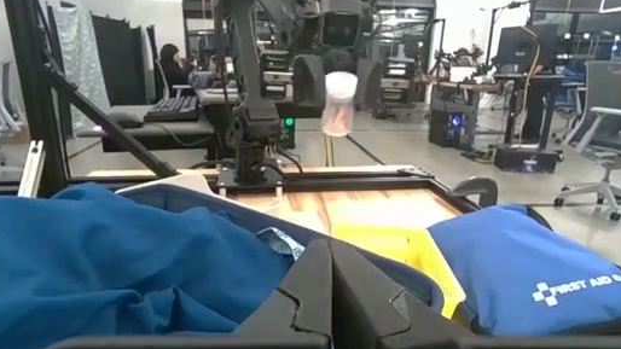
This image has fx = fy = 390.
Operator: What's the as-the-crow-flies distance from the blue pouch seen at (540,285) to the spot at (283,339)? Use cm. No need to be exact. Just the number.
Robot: 38
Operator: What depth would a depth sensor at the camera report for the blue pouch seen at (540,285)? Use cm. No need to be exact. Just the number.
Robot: 34
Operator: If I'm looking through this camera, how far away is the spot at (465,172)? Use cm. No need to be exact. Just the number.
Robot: 384
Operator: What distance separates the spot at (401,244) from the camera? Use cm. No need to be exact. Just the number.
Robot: 45
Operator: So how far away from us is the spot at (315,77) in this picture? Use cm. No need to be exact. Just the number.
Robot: 45
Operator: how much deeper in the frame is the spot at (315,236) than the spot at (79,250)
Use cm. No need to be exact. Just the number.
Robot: 8
